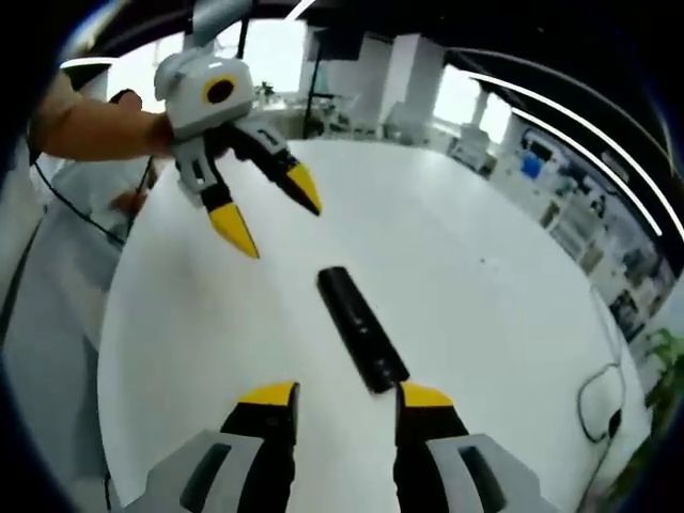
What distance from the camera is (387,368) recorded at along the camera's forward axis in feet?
0.659

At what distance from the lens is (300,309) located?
0.824 feet

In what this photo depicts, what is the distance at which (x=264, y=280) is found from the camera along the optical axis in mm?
270

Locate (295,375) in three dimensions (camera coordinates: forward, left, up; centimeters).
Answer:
(20.0, 4.7, -10.1)

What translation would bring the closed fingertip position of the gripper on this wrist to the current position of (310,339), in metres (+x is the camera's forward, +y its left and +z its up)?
(0.101, 0.046, -0.016)

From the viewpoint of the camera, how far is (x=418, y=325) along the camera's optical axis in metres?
0.261

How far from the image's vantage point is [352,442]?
16.3cm

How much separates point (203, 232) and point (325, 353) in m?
0.270

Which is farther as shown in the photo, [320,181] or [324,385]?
[320,181]

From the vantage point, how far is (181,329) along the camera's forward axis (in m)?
0.201

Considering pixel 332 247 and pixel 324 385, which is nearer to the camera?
pixel 324 385

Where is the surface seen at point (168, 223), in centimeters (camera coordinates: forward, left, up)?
(31.2, 31.8, 8.6)

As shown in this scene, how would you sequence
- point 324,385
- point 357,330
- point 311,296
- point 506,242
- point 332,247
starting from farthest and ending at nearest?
point 506,242
point 332,247
point 311,296
point 357,330
point 324,385

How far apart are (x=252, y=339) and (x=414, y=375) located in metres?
0.176

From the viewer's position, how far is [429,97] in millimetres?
2288

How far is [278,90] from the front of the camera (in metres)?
2.010

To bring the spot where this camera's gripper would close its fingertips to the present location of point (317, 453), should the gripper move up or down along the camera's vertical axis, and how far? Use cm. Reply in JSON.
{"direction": "down", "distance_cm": 10.6}

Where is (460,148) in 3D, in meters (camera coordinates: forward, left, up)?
(2.148, -1.388, 1.477)

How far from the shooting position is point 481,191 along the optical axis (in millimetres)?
657

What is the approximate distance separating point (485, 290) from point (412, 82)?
3.175 metres

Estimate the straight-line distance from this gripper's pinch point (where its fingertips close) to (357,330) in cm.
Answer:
10.0

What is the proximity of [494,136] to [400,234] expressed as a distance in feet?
14.052

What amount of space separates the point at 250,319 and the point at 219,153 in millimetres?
185

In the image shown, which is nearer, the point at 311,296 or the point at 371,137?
the point at 311,296

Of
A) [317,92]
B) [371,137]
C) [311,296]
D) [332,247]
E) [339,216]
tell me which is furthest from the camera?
[371,137]

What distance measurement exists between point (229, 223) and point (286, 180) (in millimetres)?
61

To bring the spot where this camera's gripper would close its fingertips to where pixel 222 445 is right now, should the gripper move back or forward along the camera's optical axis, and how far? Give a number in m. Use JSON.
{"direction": "back", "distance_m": 0.078}
